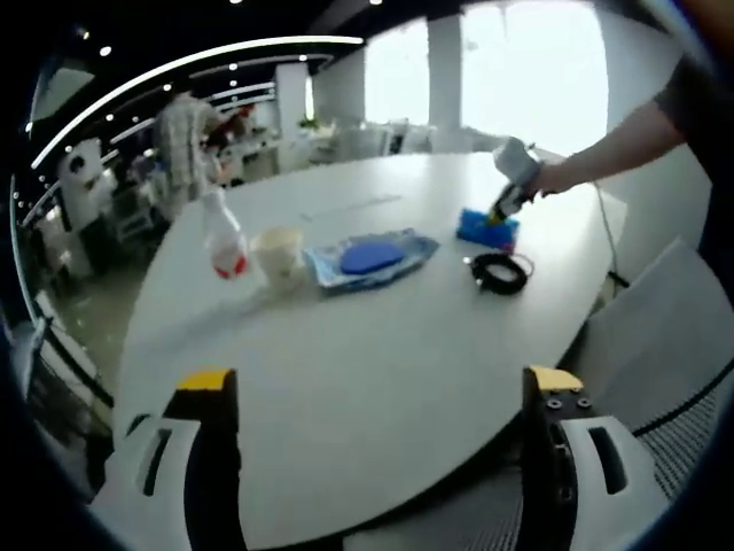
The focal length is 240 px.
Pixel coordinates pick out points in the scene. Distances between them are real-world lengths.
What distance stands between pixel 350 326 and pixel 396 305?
0.071 metres

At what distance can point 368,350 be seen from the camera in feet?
0.890

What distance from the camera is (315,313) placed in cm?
31.9

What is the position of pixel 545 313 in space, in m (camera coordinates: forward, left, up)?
(0.299, -0.254, -0.065)

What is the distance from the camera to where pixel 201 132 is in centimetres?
132.9

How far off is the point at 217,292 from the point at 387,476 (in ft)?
1.221

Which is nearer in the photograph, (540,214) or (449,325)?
(449,325)

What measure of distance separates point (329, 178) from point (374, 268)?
2.079ft

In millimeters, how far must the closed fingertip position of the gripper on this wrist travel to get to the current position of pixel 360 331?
173

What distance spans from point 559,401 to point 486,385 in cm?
17.9

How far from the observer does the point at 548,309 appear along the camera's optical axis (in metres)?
0.306

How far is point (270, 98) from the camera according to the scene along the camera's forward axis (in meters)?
4.175

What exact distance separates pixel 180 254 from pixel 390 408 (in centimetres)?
59.1

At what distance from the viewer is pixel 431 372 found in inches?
9.63

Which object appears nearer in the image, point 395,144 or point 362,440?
point 362,440

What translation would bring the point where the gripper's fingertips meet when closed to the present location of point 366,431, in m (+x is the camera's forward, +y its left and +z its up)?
(0.068, 0.007, -0.099)

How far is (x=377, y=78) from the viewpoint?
3223 millimetres

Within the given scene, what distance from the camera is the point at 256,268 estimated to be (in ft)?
1.339

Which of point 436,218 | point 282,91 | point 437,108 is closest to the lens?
point 436,218

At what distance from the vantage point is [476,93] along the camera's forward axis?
2.046 m

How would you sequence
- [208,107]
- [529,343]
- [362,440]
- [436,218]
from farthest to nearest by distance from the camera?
[208,107] > [436,218] > [529,343] > [362,440]

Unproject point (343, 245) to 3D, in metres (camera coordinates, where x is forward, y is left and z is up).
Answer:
(0.435, 0.060, 0.047)

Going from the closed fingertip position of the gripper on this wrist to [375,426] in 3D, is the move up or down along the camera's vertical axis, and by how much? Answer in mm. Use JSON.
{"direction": "down", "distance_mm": 96}

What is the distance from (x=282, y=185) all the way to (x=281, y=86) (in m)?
5.048

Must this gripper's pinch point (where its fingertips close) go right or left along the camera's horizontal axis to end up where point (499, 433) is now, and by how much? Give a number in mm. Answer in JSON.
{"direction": "right", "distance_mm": 123}

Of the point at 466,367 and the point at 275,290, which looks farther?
the point at 275,290

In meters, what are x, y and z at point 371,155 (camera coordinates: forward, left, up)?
(1.850, 0.046, 0.949)
